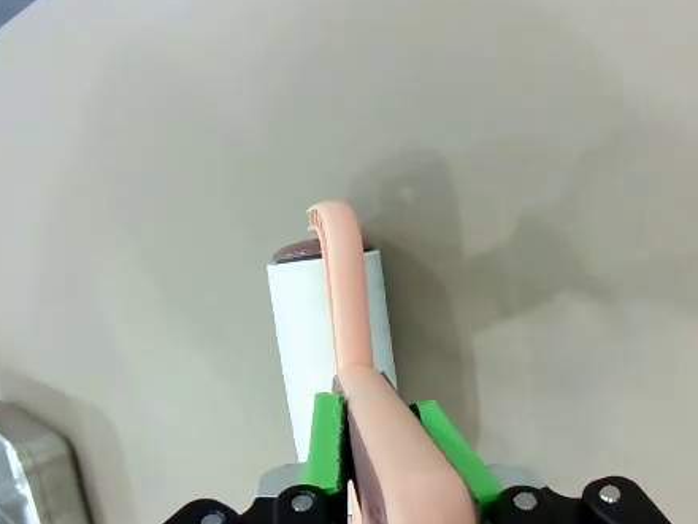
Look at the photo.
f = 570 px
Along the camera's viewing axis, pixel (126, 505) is 0.396 m out.
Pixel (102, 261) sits 0.367 m from the camera.
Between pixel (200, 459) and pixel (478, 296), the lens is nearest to pixel (478, 296).
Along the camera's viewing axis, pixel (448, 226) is 0.226 m out.
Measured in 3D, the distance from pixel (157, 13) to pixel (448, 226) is 0.224 m.
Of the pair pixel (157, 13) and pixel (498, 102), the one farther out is pixel (157, 13).
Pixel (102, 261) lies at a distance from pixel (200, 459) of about 0.147 m.
